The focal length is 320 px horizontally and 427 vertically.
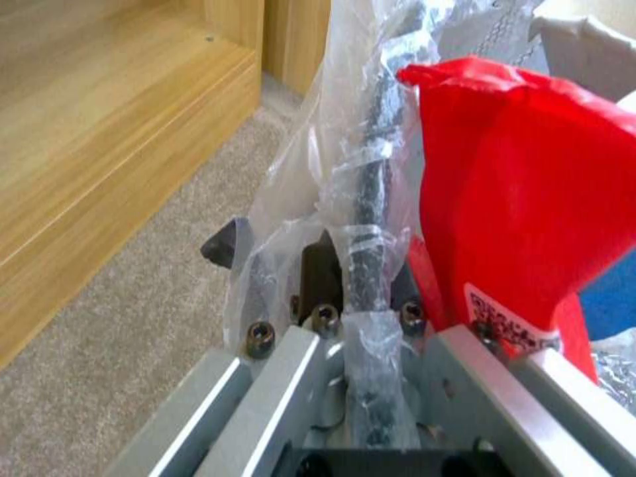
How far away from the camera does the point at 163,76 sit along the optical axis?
1.495ft

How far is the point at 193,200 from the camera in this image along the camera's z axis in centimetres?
47.4

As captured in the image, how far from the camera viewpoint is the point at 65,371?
33.8 centimetres

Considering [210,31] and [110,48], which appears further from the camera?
[210,31]

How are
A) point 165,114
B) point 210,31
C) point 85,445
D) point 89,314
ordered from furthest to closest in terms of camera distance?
point 210,31
point 165,114
point 89,314
point 85,445

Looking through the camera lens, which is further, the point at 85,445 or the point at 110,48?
the point at 110,48

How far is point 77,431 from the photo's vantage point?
315mm

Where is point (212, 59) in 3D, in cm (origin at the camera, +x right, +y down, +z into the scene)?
(-16.2, -21.1, 50.0)

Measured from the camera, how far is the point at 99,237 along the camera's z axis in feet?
1.24

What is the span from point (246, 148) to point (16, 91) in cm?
29.1

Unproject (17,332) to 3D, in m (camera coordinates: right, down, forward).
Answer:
(-0.304, 0.069, 0.326)

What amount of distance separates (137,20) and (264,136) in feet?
0.78

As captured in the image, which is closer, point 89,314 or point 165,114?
point 89,314

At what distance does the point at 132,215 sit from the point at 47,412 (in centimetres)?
18.2

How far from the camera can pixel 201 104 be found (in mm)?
461

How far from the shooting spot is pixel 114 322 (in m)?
0.37

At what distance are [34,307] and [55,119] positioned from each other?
16.6cm

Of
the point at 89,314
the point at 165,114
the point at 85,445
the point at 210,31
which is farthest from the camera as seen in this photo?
the point at 210,31

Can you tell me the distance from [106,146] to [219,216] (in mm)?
151

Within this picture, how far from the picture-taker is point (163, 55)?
1.573 ft

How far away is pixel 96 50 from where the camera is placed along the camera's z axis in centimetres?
45.4

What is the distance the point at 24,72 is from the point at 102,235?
0.19m

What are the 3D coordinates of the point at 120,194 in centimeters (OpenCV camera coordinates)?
(-23.5, -4.2, 38.5)
